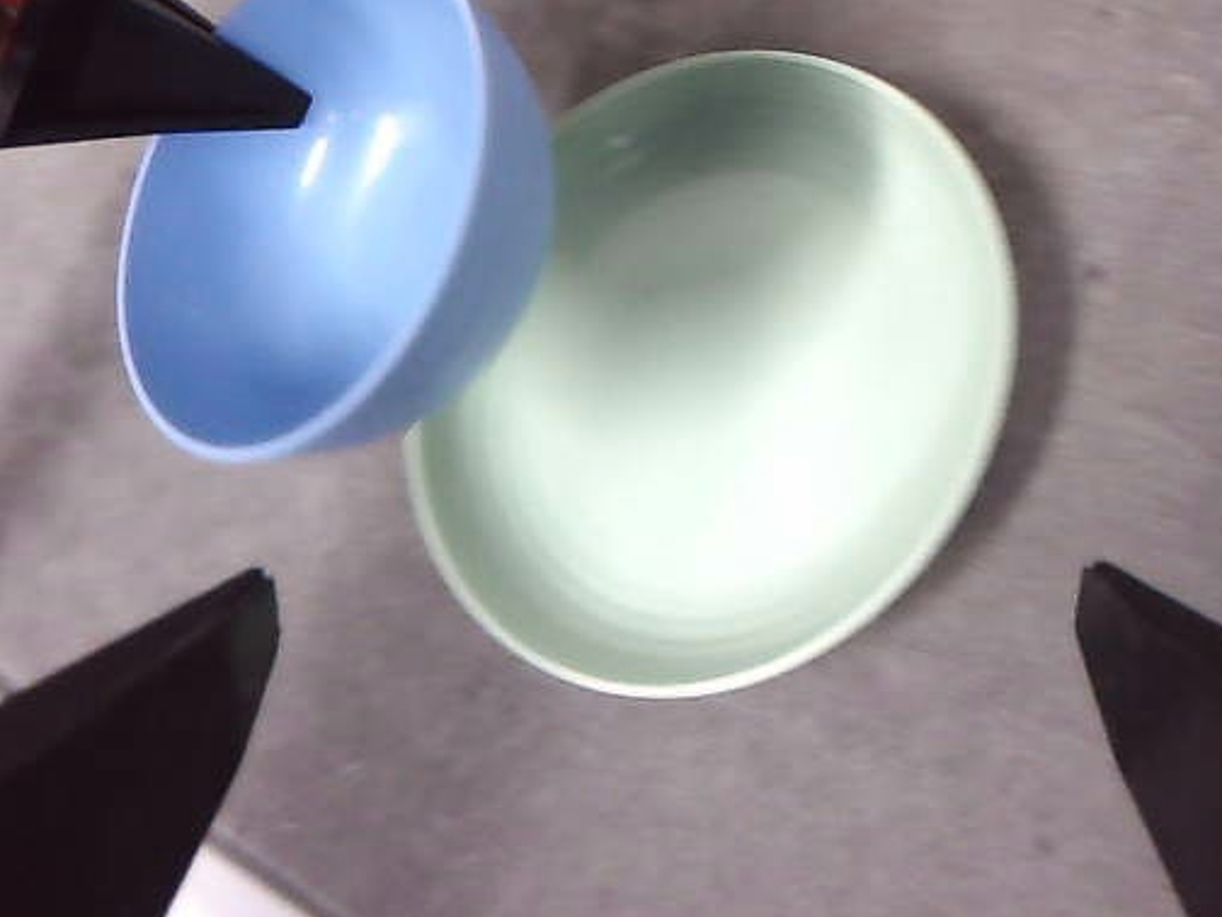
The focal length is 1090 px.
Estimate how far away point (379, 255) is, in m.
0.338
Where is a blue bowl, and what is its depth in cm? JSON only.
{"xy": [326, 270], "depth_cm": 34.2}
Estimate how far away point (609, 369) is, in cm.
36.2
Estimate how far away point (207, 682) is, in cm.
10.7
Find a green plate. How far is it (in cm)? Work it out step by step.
Location: (723, 440)
Endpoints: (584, 683), (877, 79)
Apparent span = √((877 − 584)² + (683 − 79)²) = 671 px
Physical span ≈ 19.4 cm
Distance from the camera = focal length × physical span ÷ apparent span = 1090 × 19.4 ÷ 671 = 31.5 cm
